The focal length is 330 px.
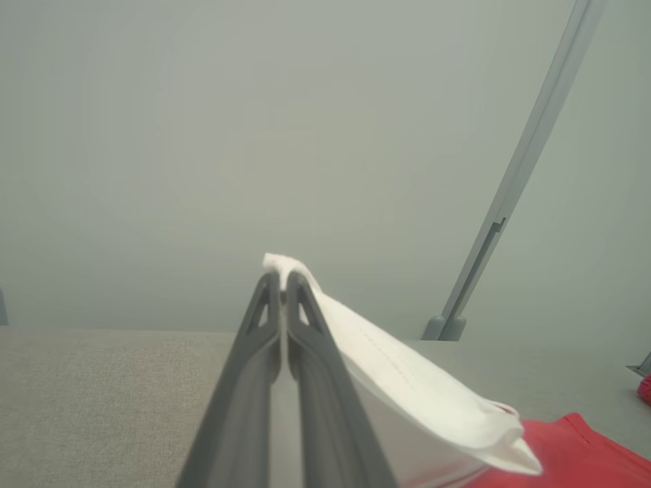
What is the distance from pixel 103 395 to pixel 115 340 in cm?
8.9

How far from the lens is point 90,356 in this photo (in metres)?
0.292

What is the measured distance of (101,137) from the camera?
48.6cm

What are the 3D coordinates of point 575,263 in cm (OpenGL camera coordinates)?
(64.8, -5.3, -92.2)

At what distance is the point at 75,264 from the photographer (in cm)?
54.5

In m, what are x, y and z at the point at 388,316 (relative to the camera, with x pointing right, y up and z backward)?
(0.147, -0.173, -0.807)

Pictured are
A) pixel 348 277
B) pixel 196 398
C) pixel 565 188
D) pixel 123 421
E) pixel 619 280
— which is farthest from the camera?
pixel 619 280

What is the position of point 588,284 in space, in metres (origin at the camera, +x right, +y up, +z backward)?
(0.722, -0.113, -0.975)

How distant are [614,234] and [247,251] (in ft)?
3.096

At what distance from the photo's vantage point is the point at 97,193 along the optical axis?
0.514 m

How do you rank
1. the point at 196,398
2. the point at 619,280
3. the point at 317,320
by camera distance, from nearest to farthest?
the point at 317,320 < the point at 196,398 < the point at 619,280

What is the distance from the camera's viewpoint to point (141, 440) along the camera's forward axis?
0.221 meters

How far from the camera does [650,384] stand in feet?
1.511

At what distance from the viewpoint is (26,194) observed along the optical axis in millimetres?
481

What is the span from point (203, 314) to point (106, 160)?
0.338m

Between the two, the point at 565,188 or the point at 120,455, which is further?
the point at 565,188

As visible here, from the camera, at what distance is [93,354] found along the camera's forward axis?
29.4 cm

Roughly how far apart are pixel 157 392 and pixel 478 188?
0.701 meters

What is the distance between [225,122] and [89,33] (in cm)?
21.9

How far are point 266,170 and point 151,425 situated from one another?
0.444 meters

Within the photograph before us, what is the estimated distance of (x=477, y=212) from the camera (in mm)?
762

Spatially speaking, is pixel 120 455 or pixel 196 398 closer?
pixel 120 455

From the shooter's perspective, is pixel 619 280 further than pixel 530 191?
Yes
